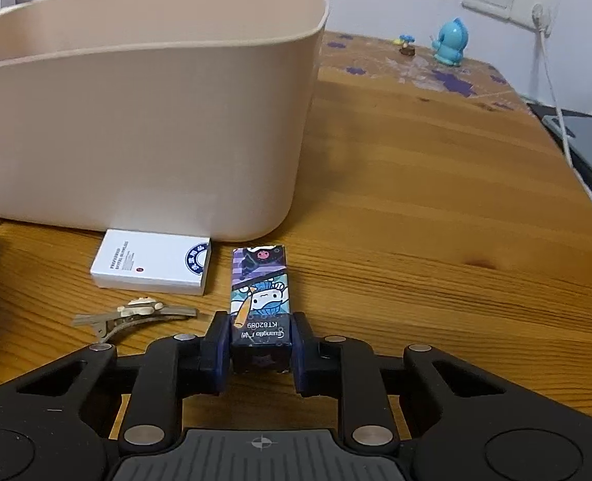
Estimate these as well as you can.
how far apart the spot at pixel (404, 312) and the spot at pixel (260, 187)
I need it in cm. Reply in plain English.
Answer:
Straight line: 9.9 cm.
how far apart the spot at pixel (473, 214) and the spot at pixel (80, 218)
I need it in cm. Reply in plain English.
Answer:
Straight line: 25.8 cm.
how far apart the spot at pixel (379, 260) and the spot at pixel (411, 133)
I need it in cm. Reply in plain English.
Answer:
Straight line: 16.6 cm.
depth from camera for the spot at pixel (411, 133)
I need it in cm. Reply in plain English.
Answer:
About 33.3 cm.
